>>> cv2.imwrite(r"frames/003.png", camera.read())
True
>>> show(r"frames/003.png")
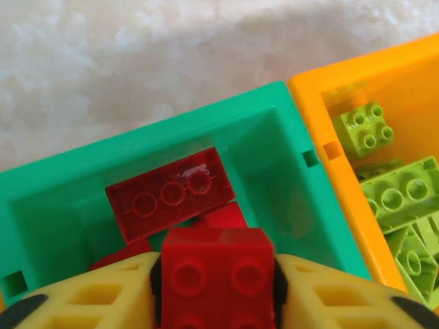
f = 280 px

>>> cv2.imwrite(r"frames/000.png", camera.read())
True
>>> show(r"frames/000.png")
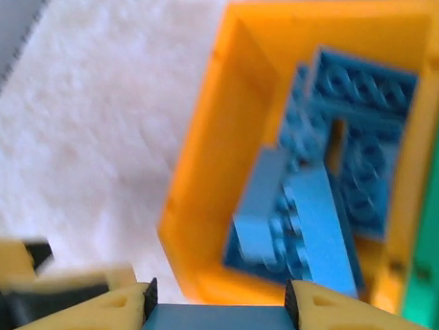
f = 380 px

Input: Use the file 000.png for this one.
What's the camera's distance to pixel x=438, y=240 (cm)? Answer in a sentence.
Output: The camera is separated from pixel x=438, y=240 by 14.4 cm.
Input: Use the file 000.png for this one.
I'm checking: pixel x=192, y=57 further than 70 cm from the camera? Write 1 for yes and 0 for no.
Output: 0
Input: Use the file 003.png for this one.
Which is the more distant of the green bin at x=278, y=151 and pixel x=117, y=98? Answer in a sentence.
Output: Of the two, the green bin at x=278, y=151 and pixel x=117, y=98, the farther is pixel x=117, y=98.
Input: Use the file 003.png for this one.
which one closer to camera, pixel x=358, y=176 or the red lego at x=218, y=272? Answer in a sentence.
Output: In the comparison between pixel x=358, y=176 and the red lego at x=218, y=272, the closer to the camera is the red lego at x=218, y=272.
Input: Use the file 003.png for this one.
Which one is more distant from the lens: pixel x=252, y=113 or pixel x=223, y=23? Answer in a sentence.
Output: Of pixel x=252, y=113 and pixel x=223, y=23, the one farther from the camera is pixel x=223, y=23.
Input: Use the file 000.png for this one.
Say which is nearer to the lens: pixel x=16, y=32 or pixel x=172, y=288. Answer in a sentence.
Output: Looking at pixel x=16, y=32 and pixel x=172, y=288, what sits nearer the lens is pixel x=172, y=288.
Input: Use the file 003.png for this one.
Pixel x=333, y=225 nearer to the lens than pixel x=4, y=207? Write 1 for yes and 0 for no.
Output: 0
